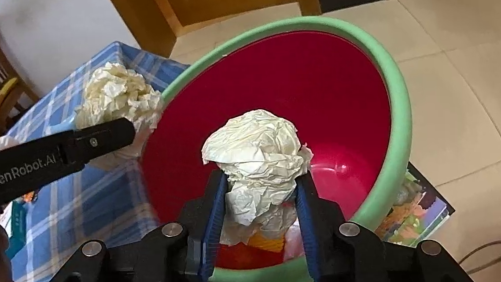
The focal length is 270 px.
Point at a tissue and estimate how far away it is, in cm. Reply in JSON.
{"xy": [262, 157], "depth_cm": 11.0}
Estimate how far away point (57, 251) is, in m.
0.152
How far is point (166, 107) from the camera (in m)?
0.281
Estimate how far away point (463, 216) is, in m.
0.508
